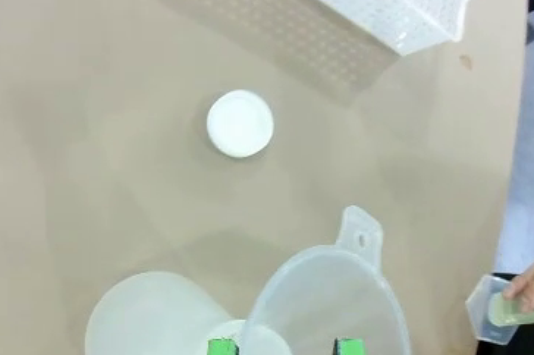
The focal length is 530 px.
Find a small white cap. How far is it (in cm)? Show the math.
Pixel: (241, 126)
Opposite edges: (217, 101), (263, 147)
Apparent span = sqrt((263 - 217)^2 + (147 - 101)^2) = 65 px
True span ≈ 5.3 cm
Distance = focal length * true span / apparent span = 530 * 5.3 / 65 = 43.2 cm
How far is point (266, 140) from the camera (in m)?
0.427
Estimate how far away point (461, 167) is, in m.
0.539
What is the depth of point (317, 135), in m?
0.459
